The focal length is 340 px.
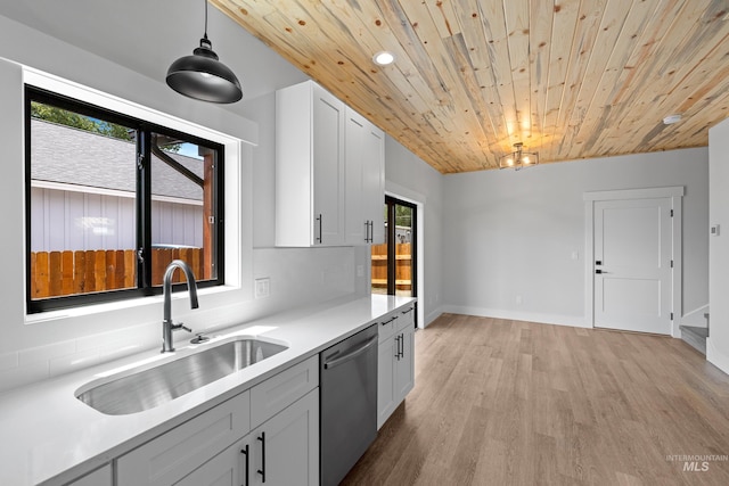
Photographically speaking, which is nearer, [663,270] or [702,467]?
[702,467]

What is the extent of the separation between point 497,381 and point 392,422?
1311 mm

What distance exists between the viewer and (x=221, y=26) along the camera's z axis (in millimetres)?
1969

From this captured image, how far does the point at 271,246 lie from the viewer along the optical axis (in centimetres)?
229

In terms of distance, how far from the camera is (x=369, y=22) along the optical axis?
6.64 ft

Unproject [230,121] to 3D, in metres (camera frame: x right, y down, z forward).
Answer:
(-0.79, -0.72, 1.98)

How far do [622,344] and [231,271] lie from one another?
195 inches

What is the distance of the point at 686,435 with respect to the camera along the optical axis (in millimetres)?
2373

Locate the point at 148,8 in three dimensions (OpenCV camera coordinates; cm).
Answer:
(-102, -111, 159)

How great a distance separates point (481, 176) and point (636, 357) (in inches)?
135

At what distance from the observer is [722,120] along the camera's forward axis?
3596mm

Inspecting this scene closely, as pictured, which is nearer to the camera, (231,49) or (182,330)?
(182,330)

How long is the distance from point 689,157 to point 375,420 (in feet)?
18.4

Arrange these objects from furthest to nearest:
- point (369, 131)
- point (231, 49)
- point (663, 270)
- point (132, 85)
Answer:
point (663, 270)
point (369, 131)
point (231, 49)
point (132, 85)

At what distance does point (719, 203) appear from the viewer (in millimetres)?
3484

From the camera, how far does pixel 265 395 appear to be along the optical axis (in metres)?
1.31

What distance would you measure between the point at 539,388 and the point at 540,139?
298cm

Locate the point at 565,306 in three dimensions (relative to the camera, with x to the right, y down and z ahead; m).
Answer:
(3.21, 1.02, 5.36)

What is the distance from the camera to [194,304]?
1.45m

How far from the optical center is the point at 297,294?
252 cm

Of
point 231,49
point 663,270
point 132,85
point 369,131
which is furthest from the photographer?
point 663,270

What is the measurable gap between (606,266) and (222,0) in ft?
19.0

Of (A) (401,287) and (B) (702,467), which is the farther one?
(A) (401,287)
